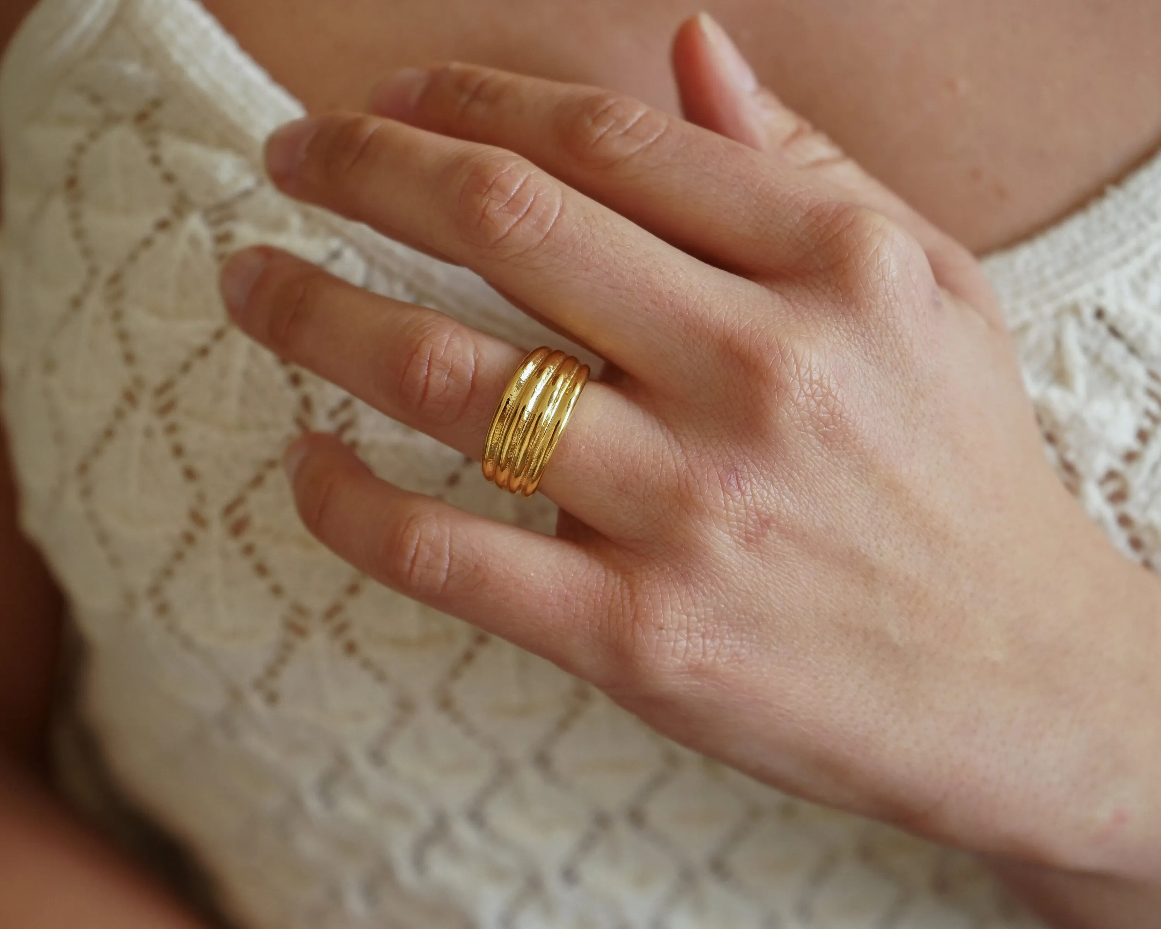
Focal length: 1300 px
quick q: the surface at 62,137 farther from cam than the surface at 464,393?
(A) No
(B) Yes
B
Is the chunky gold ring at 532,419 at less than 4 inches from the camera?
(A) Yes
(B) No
B
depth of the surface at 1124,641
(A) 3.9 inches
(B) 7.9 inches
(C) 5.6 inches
B
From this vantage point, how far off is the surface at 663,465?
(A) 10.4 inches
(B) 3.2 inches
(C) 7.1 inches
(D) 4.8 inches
C
